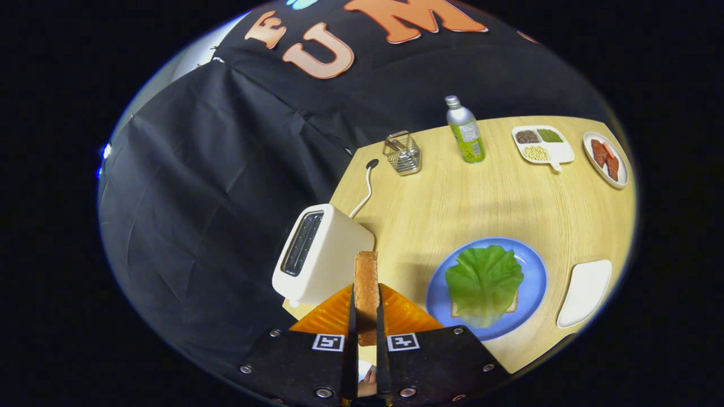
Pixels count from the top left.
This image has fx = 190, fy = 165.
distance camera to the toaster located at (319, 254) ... 30 centimeters.
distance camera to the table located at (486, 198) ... 34 centimeters.
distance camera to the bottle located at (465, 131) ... 32 centimeters.
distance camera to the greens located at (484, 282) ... 23 centimeters.
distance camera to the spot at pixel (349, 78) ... 58 centimeters.
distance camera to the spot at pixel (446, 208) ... 39 centimeters.
